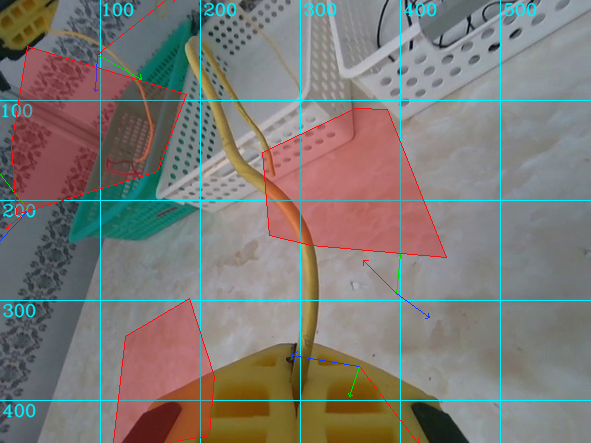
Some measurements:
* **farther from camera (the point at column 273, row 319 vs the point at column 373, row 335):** The point at column 273, row 319
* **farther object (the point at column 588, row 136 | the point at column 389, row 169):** The point at column 389, row 169
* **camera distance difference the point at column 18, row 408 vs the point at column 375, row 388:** 60.2 cm
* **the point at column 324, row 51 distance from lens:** 34.9 cm
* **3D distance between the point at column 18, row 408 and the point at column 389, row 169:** 79.5 cm
